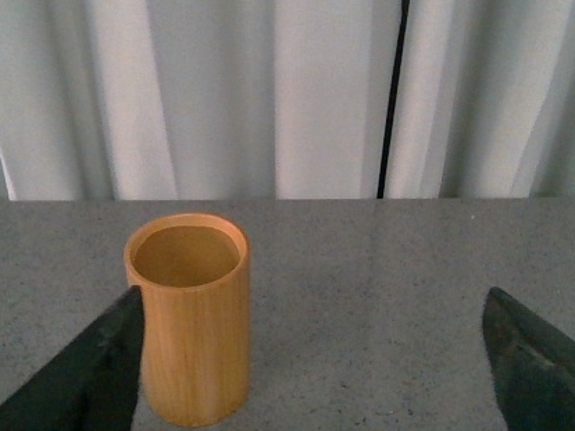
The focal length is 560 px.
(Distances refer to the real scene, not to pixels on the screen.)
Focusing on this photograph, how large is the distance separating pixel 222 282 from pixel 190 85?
30.2 cm

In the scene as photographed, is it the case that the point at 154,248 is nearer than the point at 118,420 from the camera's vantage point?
No

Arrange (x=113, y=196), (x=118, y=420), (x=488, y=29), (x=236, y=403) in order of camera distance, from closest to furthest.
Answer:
(x=118, y=420) → (x=236, y=403) → (x=488, y=29) → (x=113, y=196)

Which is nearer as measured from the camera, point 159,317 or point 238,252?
point 159,317

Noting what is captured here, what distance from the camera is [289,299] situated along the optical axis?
0.52 m

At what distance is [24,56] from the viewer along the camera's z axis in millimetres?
542

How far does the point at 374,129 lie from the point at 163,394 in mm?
373

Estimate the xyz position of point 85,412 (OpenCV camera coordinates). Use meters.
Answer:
(-0.027, 0.026, 0.075)

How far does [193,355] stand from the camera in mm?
356

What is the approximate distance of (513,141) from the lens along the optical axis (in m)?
0.64

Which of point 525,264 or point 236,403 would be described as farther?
point 525,264

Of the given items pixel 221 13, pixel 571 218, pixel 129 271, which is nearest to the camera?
pixel 129 271

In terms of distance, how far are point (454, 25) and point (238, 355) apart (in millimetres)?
385

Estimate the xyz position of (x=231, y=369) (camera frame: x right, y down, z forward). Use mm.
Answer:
(-39, 105, 384)

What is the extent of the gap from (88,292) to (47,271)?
2.27 inches

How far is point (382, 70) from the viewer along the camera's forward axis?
0.58 m

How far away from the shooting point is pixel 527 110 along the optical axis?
0.61 metres

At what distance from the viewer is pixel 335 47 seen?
554 mm

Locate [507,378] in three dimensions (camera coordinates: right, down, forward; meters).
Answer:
(0.036, 0.027, 0.094)

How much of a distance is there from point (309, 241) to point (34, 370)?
0.952 feet

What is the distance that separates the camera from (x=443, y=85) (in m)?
0.59

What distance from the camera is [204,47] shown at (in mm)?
555

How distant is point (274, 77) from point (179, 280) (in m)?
0.27
